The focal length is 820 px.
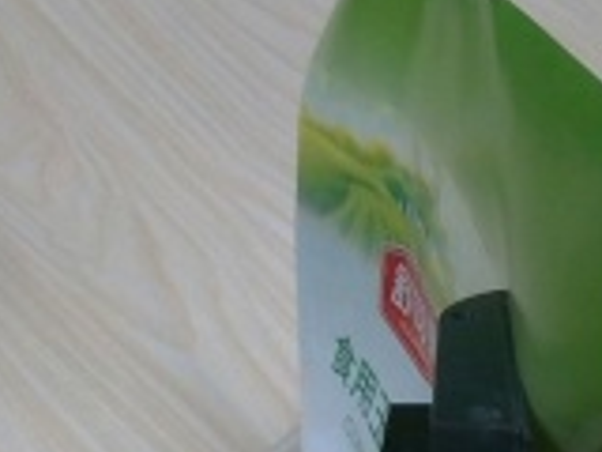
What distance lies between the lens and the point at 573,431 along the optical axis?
0.08m

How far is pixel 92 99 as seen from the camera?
0.39 metres

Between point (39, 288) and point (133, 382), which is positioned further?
point (39, 288)

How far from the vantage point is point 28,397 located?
314 mm

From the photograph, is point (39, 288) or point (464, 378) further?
point (39, 288)

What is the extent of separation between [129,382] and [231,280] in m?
0.05

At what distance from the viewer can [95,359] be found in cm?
31.8

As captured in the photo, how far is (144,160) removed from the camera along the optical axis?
367 millimetres

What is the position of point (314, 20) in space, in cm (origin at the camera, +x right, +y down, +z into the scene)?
(0.8, -9.4, 39.7)

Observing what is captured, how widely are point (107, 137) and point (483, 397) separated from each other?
319 mm

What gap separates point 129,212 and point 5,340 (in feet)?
0.22

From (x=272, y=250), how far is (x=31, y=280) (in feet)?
0.30

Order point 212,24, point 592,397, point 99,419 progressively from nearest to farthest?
point 592,397 < point 99,419 < point 212,24

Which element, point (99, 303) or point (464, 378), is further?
point (99, 303)

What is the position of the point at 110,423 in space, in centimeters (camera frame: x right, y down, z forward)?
(-6.6, 7.0, 30.3)

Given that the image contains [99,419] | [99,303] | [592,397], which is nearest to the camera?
[592,397]

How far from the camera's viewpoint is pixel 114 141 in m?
0.37

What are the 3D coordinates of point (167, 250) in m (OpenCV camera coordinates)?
(-0.050, 0.010, 0.340)

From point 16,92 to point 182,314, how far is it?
0.14 m

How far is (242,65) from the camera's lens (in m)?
0.39

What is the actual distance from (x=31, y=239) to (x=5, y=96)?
7.9 centimetres

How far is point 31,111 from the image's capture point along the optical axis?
0.39m

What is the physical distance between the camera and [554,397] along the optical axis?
0.262 feet
